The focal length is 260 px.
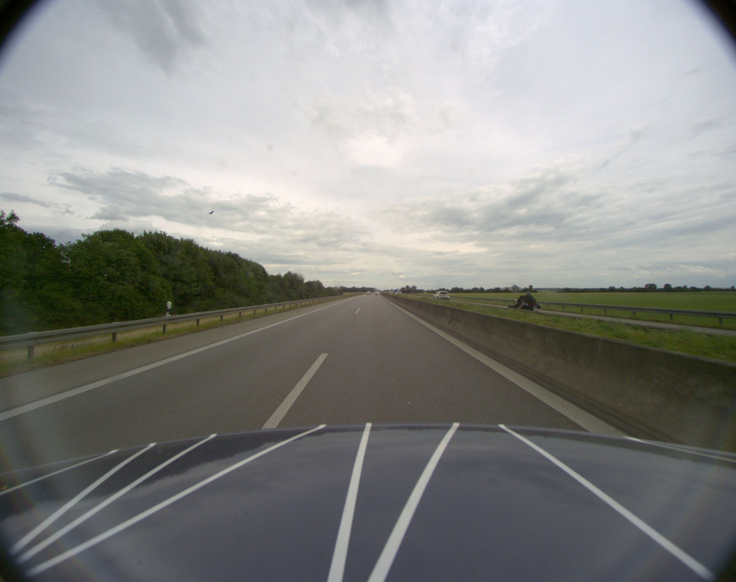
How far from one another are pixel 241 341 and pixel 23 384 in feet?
15.4

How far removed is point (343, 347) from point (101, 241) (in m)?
40.6

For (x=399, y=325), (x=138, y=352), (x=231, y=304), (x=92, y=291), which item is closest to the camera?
(x=138, y=352)

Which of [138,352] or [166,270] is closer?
[138,352]

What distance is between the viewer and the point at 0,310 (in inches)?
837

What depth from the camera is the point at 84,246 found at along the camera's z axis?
99.4ft

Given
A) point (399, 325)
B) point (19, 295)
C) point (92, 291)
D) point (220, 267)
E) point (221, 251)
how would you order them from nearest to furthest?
point (399, 325) < point (19, 295) < point (92, 291) < point (220, 267) < point (221, 251)

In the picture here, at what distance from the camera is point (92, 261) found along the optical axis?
31.1 metres

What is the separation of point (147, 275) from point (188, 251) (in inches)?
551

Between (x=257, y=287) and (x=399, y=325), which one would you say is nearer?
(x=399, y=325)

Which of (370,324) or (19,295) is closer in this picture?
(370,324)

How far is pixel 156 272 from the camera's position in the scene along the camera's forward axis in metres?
37.5

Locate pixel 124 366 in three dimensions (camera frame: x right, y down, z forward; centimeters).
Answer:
(-599, 177, 632)

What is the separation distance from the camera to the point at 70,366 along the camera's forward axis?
21.0 ft

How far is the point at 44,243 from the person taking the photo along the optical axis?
60000mm

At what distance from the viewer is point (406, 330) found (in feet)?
35.3

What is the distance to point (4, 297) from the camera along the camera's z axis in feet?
72.0

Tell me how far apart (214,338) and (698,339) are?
58.7ft

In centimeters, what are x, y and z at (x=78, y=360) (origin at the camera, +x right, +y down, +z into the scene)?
(-759, 173, 675)

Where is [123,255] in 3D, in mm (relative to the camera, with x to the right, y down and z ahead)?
(-31018, -4909, 32648)

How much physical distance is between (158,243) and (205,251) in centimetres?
1774

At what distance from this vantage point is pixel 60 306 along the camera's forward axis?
975 inches

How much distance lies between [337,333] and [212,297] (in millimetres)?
48079
